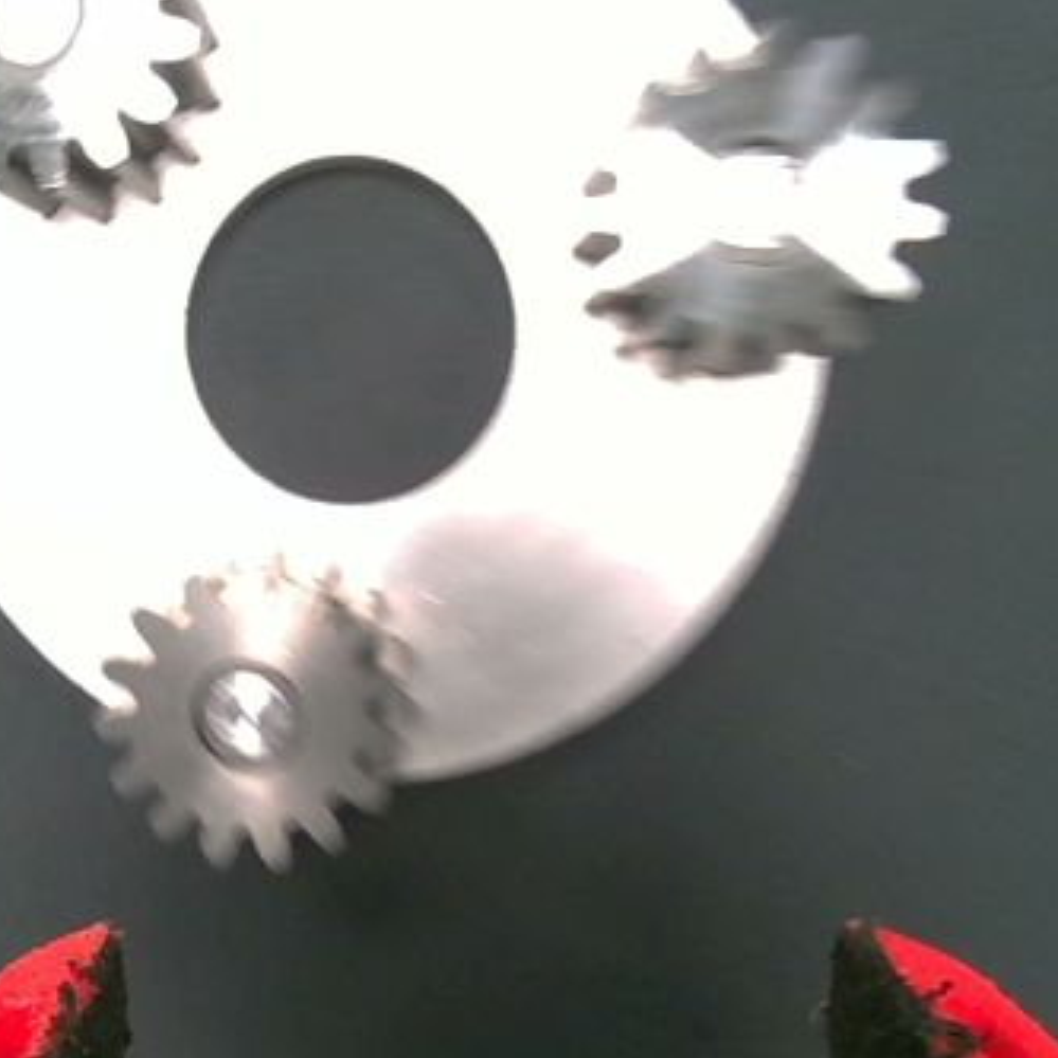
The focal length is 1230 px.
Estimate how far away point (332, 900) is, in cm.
20.0
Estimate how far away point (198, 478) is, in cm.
18.1
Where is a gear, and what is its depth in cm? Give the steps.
Location: (268, 703)
Edge pixels: (103, 709), (395, 726)
Apparent span = √((395 − 103)² + (726 − 709)²) = 292 px
Real span ≈ 3.7 cm
Depth = focal length × real span ÷ apparent span = 1230 × 3.7 ÷ 292 = 15.6 cm
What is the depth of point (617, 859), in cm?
19.7
